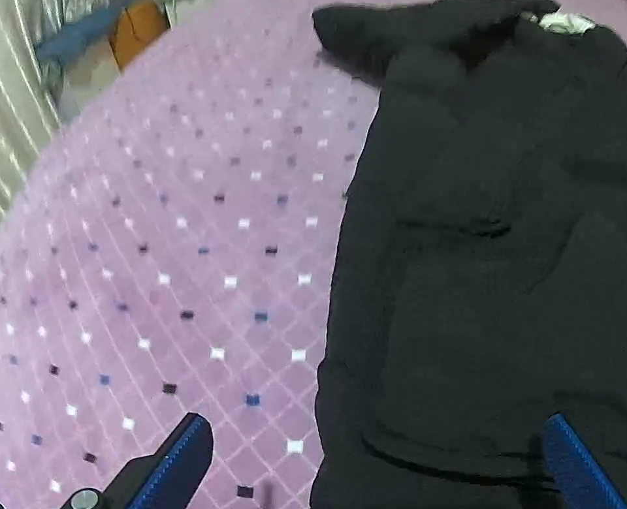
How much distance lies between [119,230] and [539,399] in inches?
14.27

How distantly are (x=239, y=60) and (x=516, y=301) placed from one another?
563 millimetres

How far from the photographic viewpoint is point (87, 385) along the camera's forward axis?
0.250 meters

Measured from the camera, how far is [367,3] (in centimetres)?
69.4

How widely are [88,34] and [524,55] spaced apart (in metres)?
1.634

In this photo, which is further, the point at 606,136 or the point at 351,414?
the point at 606,136

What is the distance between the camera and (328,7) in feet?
1.503

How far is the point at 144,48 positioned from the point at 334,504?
6.341 ft

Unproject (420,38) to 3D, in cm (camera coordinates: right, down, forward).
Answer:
(10.0, -22.6, 35.7)

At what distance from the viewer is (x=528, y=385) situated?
0.434 ft

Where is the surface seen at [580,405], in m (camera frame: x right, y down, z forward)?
(0.104, 0.058, 0.122)

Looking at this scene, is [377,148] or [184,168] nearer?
[377,148]

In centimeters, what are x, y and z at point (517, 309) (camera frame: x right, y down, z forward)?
(8.5, 2.2, 15.0)

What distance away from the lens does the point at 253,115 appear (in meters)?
0.443

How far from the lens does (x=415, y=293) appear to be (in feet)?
0.533

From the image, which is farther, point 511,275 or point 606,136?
point 606,136

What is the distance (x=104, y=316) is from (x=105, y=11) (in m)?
1.847

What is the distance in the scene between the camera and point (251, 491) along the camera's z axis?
0.619 feet

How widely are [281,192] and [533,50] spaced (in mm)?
379

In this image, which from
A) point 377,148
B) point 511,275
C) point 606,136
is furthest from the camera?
point 606,136

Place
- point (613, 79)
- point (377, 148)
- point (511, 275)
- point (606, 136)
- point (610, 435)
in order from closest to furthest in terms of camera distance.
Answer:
point (610, 435) < point (511, 275) < point (377, 148) < point (606, 136) < point (613, 79)

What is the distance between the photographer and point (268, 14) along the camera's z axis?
71.9 centimetres

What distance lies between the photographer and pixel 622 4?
0.778 m
